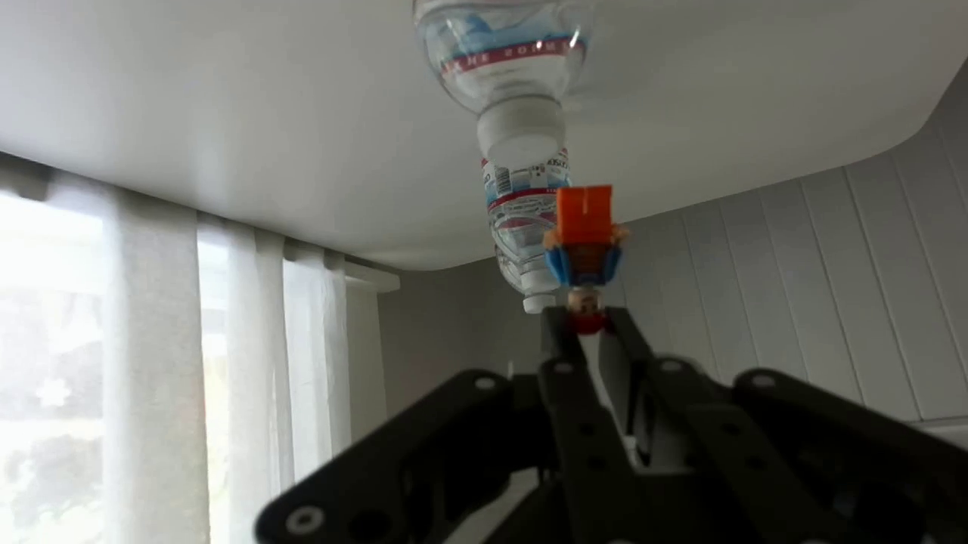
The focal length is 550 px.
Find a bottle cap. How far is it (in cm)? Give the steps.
Location: (522, 123)
Edges: (479, 139), (564, 125)
Size in pixels = sqrt((564 - 479)^2 + (139 - 125)^2) = 86 px
True size: about 2.7 cm
Depth = focal length * true size / size in pixels = 550 * 2.7 / 86 = 17.3 cm
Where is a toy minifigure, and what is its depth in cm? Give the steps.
Location: (583, 251)
Edges: (545, 246), (616, 265)
Size in pixels = sqrt((616 - 545)^2 + (265 - 246)^2) = 73 px
True size: about 2.2 cm
Depth = focal length * true size / size in pixels = 550 * 2.2 / 73 = 16.6 cm
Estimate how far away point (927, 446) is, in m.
0.099
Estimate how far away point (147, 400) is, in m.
0.564
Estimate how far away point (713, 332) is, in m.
1.134
